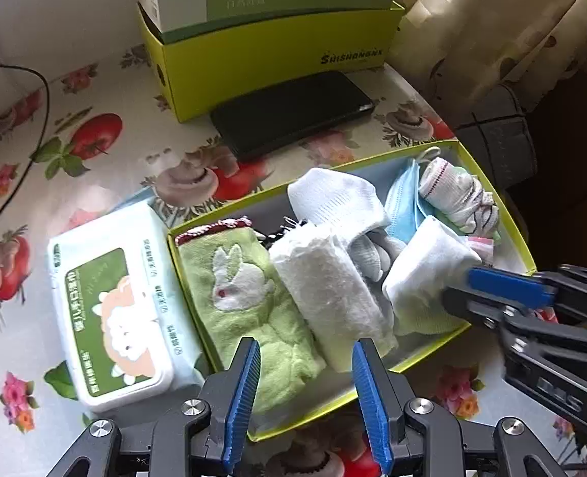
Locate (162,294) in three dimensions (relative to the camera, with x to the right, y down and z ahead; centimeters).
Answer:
(-7.5, 3.0, 16.6)

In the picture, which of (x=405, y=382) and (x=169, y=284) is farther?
(x=169, y=284)

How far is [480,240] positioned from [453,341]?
0.089m

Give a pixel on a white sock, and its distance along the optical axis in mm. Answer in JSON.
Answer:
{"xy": [428, 272], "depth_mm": 176}

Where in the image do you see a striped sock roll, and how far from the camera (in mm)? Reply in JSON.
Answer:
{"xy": [458, 196], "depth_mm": 231}

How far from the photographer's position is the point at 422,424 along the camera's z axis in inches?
2.64

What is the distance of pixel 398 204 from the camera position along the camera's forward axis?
24.8 centimetres

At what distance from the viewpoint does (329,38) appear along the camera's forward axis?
0.286m

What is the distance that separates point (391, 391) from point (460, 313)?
3.99 inches

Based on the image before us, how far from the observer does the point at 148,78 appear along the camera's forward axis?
1.060 feet

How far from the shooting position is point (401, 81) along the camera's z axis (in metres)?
0.356

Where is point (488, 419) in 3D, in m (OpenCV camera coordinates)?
(0.173, 0.156, 0.204)

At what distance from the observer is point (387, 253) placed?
20.4 centimetres

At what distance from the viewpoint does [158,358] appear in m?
0.146

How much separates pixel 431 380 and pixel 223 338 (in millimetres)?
170

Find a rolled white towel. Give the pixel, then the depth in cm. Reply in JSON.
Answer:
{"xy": [335, 282], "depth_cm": 17.9}

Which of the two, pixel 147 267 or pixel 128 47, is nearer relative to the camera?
pixel 147 267

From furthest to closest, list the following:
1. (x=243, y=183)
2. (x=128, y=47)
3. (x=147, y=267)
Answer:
1. (x=128, y=47)
2. (x=243, y=183)
3. (x=147, y=267)

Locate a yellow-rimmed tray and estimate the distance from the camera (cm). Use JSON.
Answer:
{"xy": [407, 363], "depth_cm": 19.2}

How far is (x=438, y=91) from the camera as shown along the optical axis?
41.8 cm

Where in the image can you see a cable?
(22, 178)

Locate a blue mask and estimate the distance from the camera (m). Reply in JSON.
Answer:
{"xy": [403, 216], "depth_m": 0.241}

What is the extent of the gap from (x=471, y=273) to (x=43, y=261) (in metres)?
0.351
